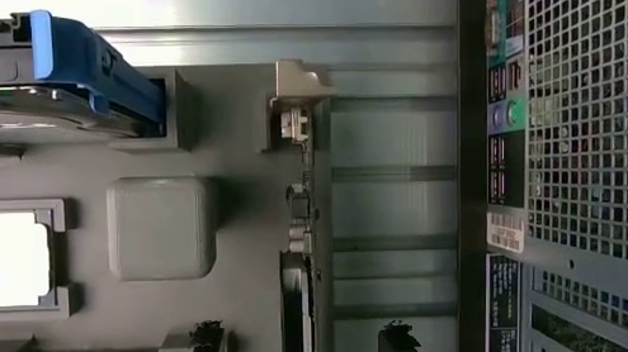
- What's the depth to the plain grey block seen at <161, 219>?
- 13.7 centimeters
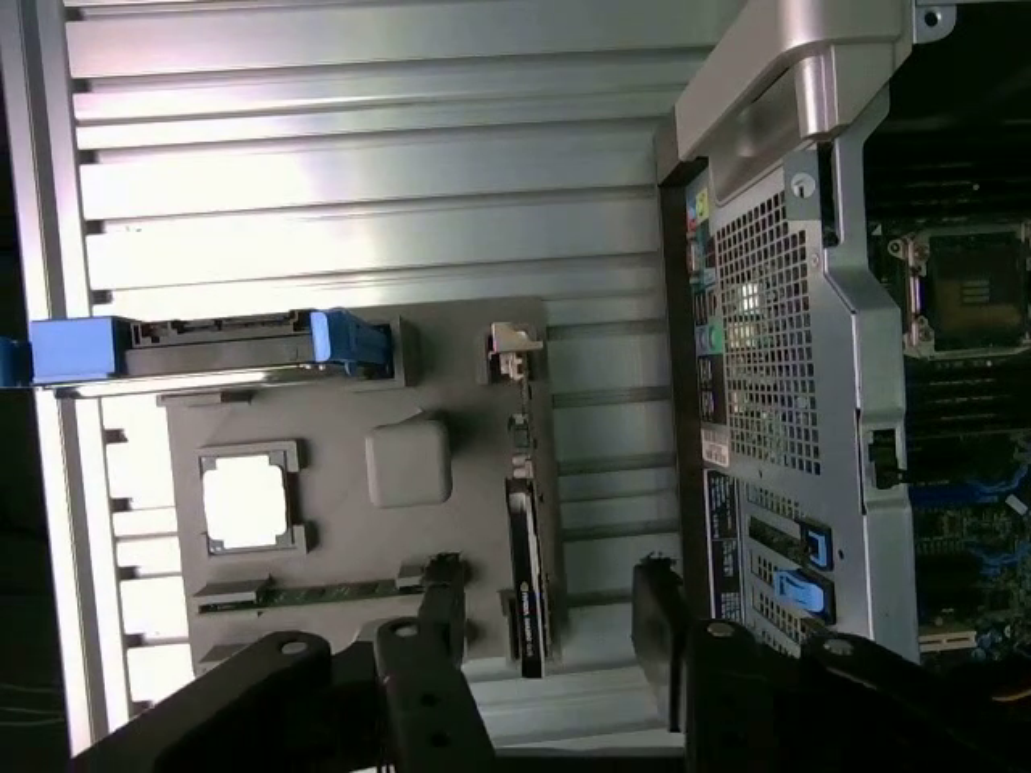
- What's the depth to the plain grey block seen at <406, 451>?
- 22.4 centimeters
